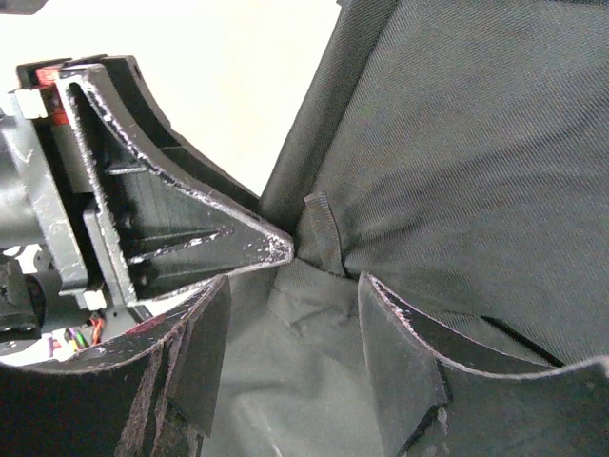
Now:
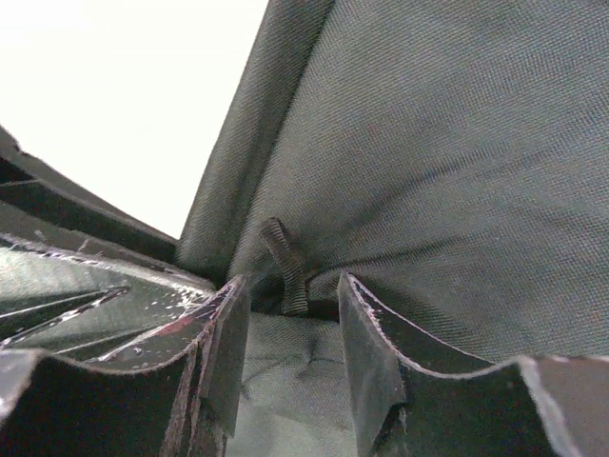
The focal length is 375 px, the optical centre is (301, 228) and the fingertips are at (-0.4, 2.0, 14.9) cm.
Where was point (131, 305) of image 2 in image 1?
[234, 243]
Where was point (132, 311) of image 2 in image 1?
[234, 249]
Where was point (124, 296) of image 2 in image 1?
[230, 235]
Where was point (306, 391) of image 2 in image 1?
[348, 340]
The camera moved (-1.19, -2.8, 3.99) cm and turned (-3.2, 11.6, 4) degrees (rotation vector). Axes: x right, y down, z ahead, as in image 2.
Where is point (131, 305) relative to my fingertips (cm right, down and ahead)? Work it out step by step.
In image 1: (234, 243)
Lens distortion: small
Without the rotation = (234, 243) rotated by (3.2, -11.6, -4) degrees = (152, 230)
Parallax in y = 230 - 305 = -75 px
Pixels from centre = 230 - 228 = 2 px
Depth = (focal length * move down - pixels from centre * move ahead) / parallax = (375 * (-2.8) - 2 * 3.99) / (-75) = (-1050 - 7.98) / (-75) = -1057.98 / (-75) = 14.1 cm
Right of the camera = (x - centre x) * depth / focal length = (131 - 301) * 14.1 / 375 = -6.4 cm
Down from the camera = (y - centre y) * depth / focal length = (305 - 228) * 14.1 / 375 = 2.9 cm
From the fingertips = (right, down, depth) - fingertips = (-6.4, 2.9, 14.1) - (-0.4, 2.0, 14.9) = (-6.0, 0.9, -0.8) cm
If I closed now, would that point be between the fingertips? no
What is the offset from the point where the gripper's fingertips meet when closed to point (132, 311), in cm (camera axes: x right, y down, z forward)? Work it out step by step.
In image 1: (234, 249)
Lens distortion: small
Without the rotation = (234, 249) rotated by (3.2, -11.6, -4) degrees = (153, 236)
Parallax in y = 236 - 311 = -75 px
Pixels from centre = 236 - 228 = 8 px
Depth = (focal length * move down - pixels from centre * move ahead) / parallax = (375 * (-2.8) - 8 * 3.99) / (-75) = (-1050 - 31.92) / (-75) = -1081.92 / (-75) = 14.4 cm
Right of the camera = (x - centre x) * depth / focal length = (132 - 301) * 14.4 / 375 = -6.5 cm
Down from the camera = (y - centre y) * depth / focal length = (311 - 228) * 14.4 / 375 = 3.2 cm
From the fingertips = (right, down, depth) - fingertips = (-6.5, 3.2, 14.4) - (-0.4, 2.0, 14.9) = (-6.1, 1.2, -0.5) cm
If I closed now, would that point be between the fingertips? no
